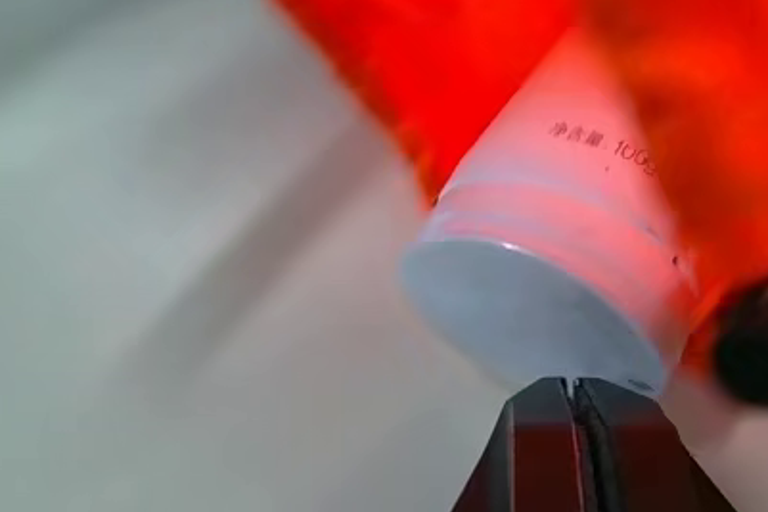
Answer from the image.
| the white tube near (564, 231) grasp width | 4.0 cm. |
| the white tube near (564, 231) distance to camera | 9.8 cm. |
